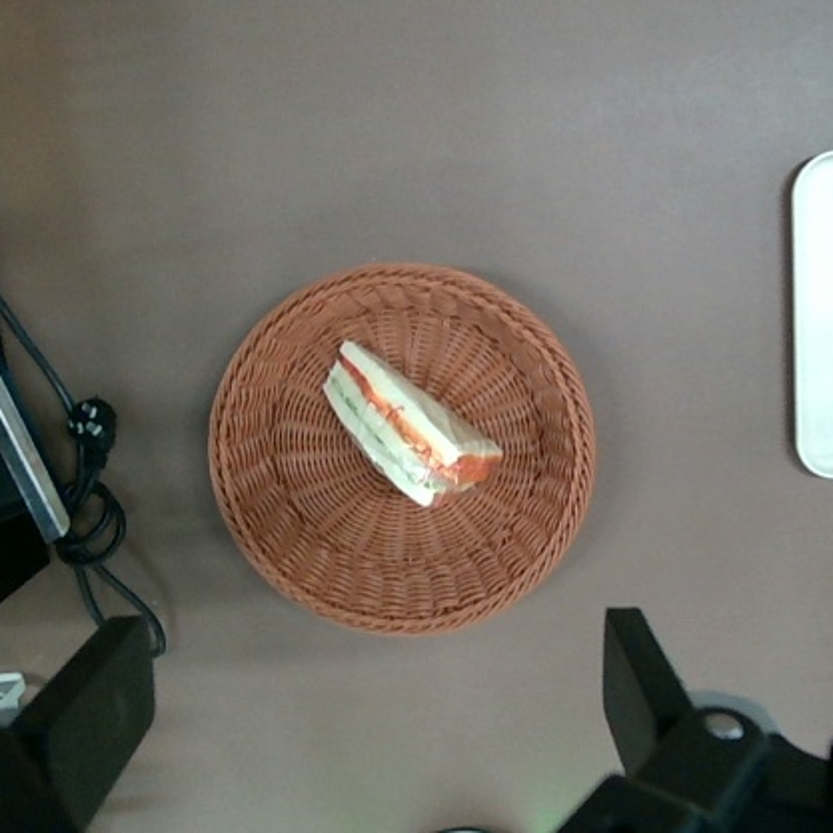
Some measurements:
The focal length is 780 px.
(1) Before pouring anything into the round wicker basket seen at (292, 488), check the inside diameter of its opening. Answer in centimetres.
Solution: Approx. 27.2 centimeters
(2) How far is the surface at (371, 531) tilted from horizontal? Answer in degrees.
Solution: Approx. 2°
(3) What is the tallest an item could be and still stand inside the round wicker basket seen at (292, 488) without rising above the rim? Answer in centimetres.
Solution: Approx. 4.4 centimeters
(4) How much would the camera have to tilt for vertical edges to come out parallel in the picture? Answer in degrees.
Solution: Approx. 75°
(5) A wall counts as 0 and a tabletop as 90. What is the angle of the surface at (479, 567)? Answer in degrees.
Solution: Approx. 44°
